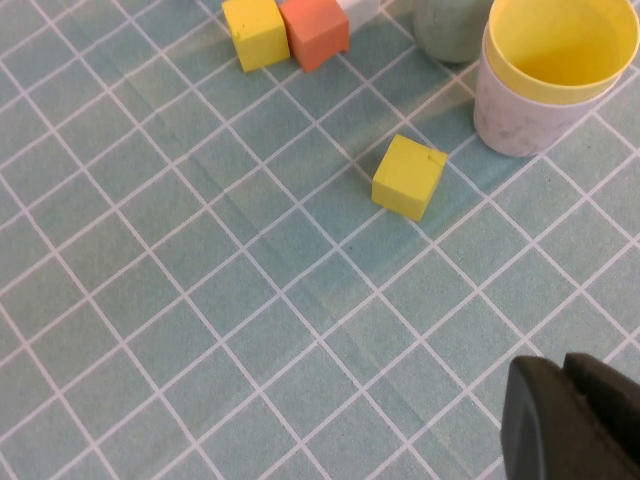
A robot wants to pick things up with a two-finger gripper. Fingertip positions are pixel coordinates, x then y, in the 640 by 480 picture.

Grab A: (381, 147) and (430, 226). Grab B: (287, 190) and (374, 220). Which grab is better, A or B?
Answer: A

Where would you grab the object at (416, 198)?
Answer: [[366, 168], [448, 203]]

